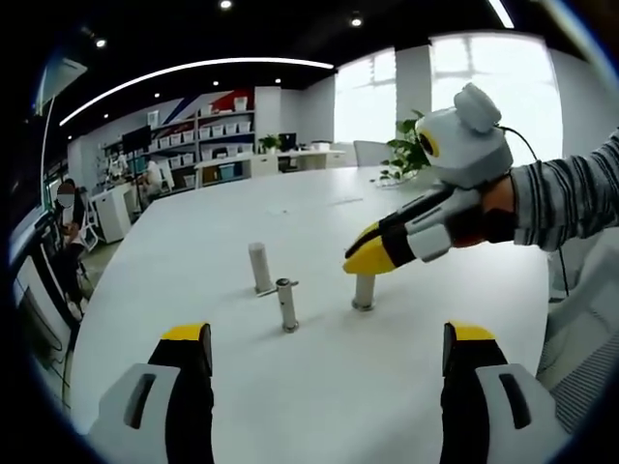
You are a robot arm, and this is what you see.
<question>Could you check if the surface at [216, 121] is closer to the camera than 400 in? (yes/no)</question>
<answer>Yes</answer>
<question>From where this photo was taken, how far away is the surface at [177, 282]?</question>
<answer>Approximately 9.9 in.</answer>
<question>Measure the surface at [319, 145] to the surface at [480, 284], straight line.</question>
<answer>That's roughly 157.9 in.</answer>
<question>Let me know the depth of the surface at [474, 331].</question>
<answer>That's 2.9 in.</answer>
<question>Distance, the surface at [177, 282] to the surface at [474, 331]?</question>
<answer>It's about 13.7 in.</answer>
<question>Depth to the surface at [319, 145], please.</question>
<answer>Maybe 148.6 in.</answer>
